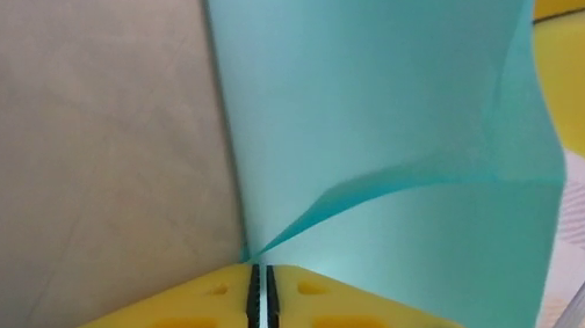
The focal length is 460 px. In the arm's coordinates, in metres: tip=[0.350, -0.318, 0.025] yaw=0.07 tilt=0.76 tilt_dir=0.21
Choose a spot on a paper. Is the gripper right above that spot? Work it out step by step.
Paper: at (382, 44)
Where the gripper would land: (250, 277)
Gap right in the image: about 0.023 m
Gap up in the image: about 0.047 m
Image right, in the arm's axes = (cos(yaw), sin(yaw)) = (cos(0.07), sin(0.07)) = (0.998, 0.070)
Image up, in the arm's axes = (-sin(yaw), cos(yaw)) = (-0.070, 0.998)
Move = gap right * image right + gap up * image up = 0.023 * (0.998, 0.070) + 0.047 * (-0.070, 0.998) = (0.020, 0.049) m
Target = tip + move = (0.350, -0.318) + (0.020, 0.049) = (0.370, -0.269) m
Length of the move = sqrt(0.020^2 + 0.049^2) = 0.053 m
Lined up (within 0.02 m)? 0.053 >= 0.02, so no
